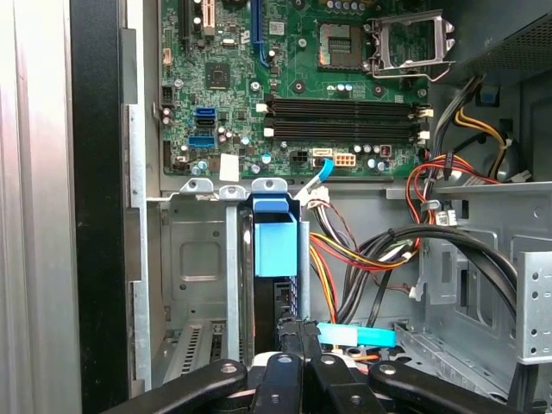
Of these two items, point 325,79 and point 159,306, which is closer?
point 159,306

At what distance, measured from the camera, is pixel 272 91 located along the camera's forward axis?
1.003 ft

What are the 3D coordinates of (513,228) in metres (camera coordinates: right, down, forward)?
(0.162, 0.012, 0.229)

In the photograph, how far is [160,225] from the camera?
1.022 ft

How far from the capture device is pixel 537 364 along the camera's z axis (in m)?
0.20

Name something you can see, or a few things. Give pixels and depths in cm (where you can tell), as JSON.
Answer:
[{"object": "flat blue data cable", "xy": [358, 335]}, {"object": "disk", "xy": [273, 247], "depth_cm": 16.8}]

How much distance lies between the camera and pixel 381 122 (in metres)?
0.32

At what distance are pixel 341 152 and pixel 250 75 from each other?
0.351 feet

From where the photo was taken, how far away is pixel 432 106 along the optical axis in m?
0.34

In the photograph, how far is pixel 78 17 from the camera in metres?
0.14

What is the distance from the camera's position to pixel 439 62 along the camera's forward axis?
299 millimetres

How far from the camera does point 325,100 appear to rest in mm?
309

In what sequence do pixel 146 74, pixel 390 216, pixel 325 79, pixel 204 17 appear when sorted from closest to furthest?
pixel 146 74 < pixel 204 17 < pixel 325 79 < pixel 390 216

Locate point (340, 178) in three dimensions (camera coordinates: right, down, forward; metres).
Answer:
(0.062, -0.032, 0.329)

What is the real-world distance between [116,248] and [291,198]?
82 millimetres

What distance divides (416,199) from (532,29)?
0.15 metres

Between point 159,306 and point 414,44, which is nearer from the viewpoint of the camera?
point 159,306

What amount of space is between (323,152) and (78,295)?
22.8 cm
